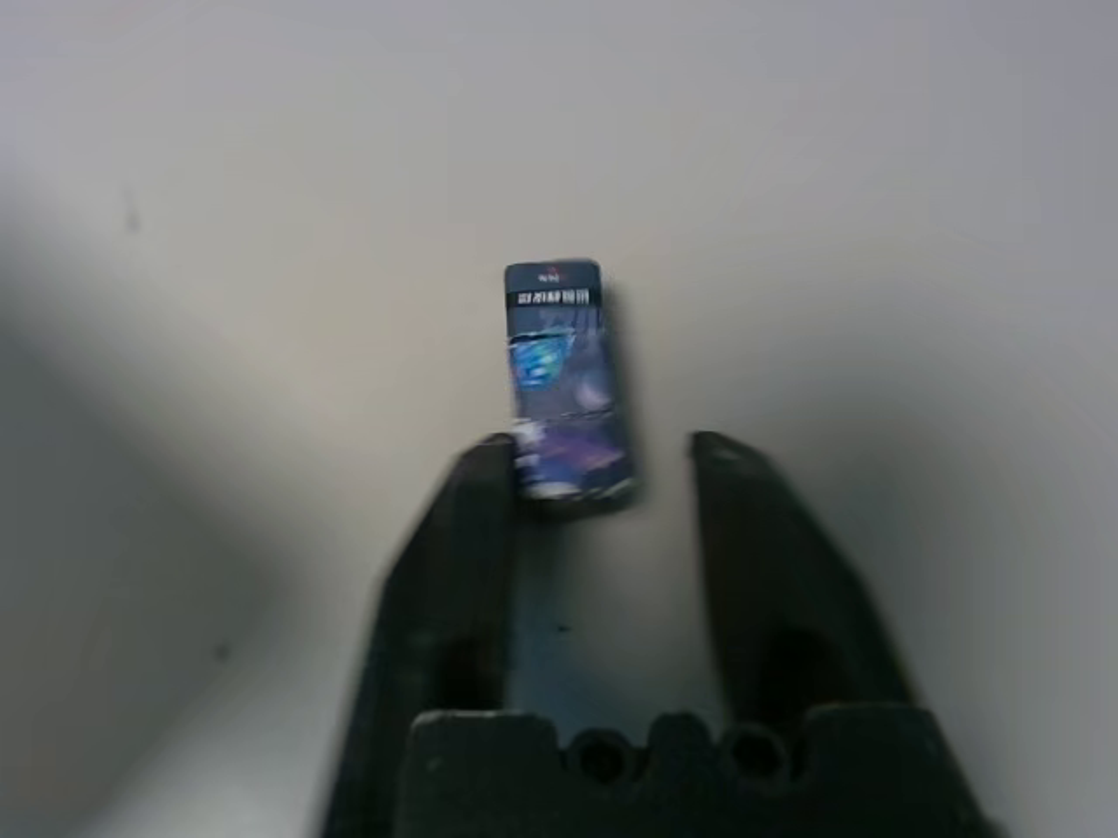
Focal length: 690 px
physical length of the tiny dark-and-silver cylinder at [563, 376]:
4 cm.
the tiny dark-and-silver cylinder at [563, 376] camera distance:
10 cm.
